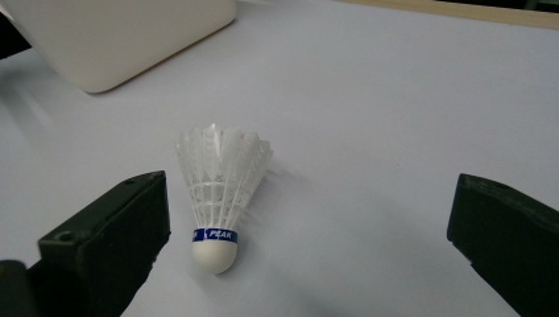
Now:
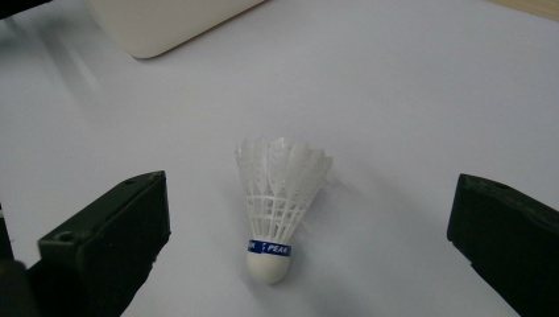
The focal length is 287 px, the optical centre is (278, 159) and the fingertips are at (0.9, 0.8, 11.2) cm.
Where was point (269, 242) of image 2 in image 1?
[212, 228]
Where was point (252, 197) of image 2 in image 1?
[192, 187]
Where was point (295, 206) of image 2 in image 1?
[235, 190]
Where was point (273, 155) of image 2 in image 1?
[206, 141]
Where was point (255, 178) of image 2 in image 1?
[192, 168]
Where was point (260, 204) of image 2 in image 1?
[200, 192]
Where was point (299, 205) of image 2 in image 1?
[240, 189]
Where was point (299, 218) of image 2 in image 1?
[243, 204]
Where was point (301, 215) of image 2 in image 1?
[244, 202]
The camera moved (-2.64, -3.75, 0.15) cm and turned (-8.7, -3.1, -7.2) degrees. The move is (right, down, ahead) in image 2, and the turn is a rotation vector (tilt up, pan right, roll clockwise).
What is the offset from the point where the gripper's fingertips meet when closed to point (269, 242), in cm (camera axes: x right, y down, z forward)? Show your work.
In image 1: (212, 228)
Lens distortion: small
Corrected for the turn = (212, 228) rotated by (8.7, 3.1, 7.2) degrees = (224, 175)
Disparity in y = 175 - 242 = -67 px
Pixels from centre = 175 - 159 = 16 px
Depth = (focal length × move down - pixels from centre × move ahead) / disparity = (287 × (-3.75) - 16 × 0.15) / (-67) = (-1076.25 - 2.4) / (-67) = -1078.65 / (-67) = 16.1 cm
Right of the camera = (x - centre x) × depth / focal length = (269 - 278) × 16.1 / 287 = -0.5 cm
Down from the camera = (y - centre y) × depth / focal length = (242 - 159) × 16.1 / 287 = 4.7 cm
Offset = (right, down, depth) - fingertips = (-0.5, 4.7, 16.1) - (0.9, 0.8, 11.2) = (-1.4, 3.9, 4.9) cm
If I closed now, would that point be between the fingertips? no
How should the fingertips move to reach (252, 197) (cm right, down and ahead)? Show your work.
In image 1: (192, 187)
Lens distortion: small
Corrected for the turn = (192, 187) rotated by (8.7, 3.1, 7.2) degrees = (209, 133)
Disparity in y = 133 - 197 = -64 px
Pixels from centre = 133 - 159 = -26 px
Depth = (focal length × move down - pixels from centre × move ahead) / disparity = (287 × (-3.75) - (-26) × 0.15) / (-64) = (-1076.25 - (-3.9)) / (-64) = -1072.35 / (-64) = 16.8 cm
Right of the camera = (x - centre x) × depth / focal length = (252 - 278) × 16.8 / 287 = -1.5 cm
Down from the camera = (y - centre y) × depth / focal length = (197 - 159) × 16.8 / 287 = 2.2 cm
Offset = (right, down, depth) - fingertips = (-1.5, 2.2, 16.8) - (0.9, 0.8, 11.2) = (-2.4, 1.4, 5.6) cm
If I closed now, would that point be between the fingertips? no
